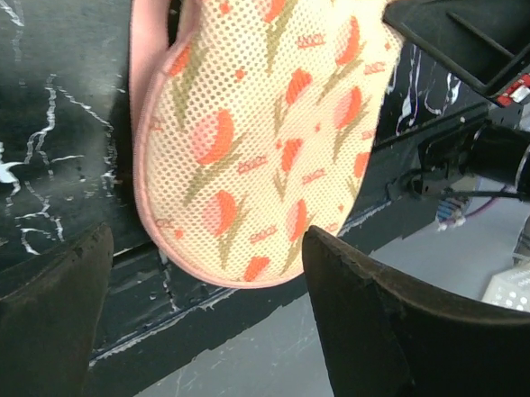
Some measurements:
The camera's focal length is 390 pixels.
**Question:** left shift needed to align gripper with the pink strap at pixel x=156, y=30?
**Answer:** yes

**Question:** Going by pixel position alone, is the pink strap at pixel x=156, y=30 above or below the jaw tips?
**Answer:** above

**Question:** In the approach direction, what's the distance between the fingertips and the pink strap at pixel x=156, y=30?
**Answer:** 11.9 cm

